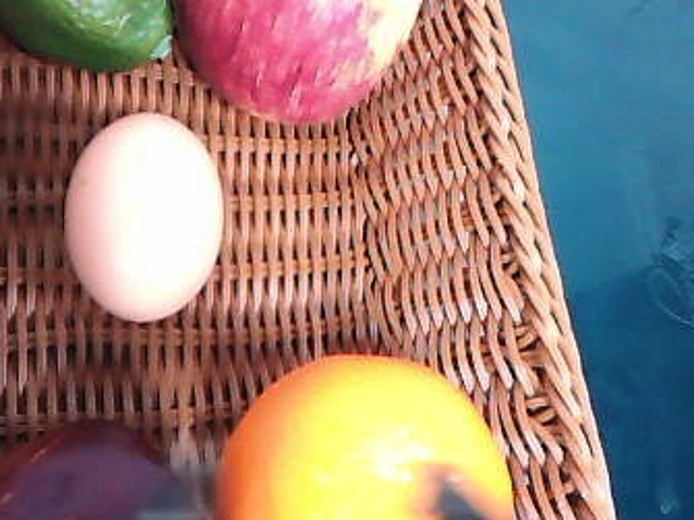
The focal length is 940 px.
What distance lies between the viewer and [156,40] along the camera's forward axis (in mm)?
278

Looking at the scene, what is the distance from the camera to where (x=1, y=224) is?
27.1cm

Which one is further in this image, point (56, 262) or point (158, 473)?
point (56, 262)

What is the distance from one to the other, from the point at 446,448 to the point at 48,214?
0.14 metres

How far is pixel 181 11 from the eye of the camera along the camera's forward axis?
284 mm

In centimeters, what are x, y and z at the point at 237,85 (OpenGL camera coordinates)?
(-3.3, 5.3, -28.4)

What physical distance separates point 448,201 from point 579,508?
3.92 inches

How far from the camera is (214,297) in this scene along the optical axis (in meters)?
0.29

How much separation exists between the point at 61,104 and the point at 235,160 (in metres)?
0.06

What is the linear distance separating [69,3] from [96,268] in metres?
0.07

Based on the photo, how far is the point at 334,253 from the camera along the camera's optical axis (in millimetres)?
313

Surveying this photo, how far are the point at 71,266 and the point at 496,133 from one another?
13.4 centimetres

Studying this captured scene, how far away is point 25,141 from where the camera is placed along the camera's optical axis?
0.926ft

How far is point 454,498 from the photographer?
134 millimetres

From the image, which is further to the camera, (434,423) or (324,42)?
(324,42)

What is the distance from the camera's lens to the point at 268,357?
29.3cm

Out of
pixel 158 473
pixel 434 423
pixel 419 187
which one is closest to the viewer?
pixel 158 473

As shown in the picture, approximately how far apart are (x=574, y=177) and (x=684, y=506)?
0.427 ft

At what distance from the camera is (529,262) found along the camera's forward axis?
0.28 m

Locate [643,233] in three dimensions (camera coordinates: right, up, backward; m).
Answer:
(0.119, 0.011, -0.381)

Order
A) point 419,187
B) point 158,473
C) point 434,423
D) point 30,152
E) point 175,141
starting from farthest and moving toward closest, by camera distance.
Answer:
point 419,187 → point 30,152 → point 175,141 → point 434,423 → point 158,473

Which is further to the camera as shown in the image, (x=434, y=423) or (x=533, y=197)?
(x=533, y=197)

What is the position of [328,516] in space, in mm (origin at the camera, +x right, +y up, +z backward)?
(-4, -61, -222)
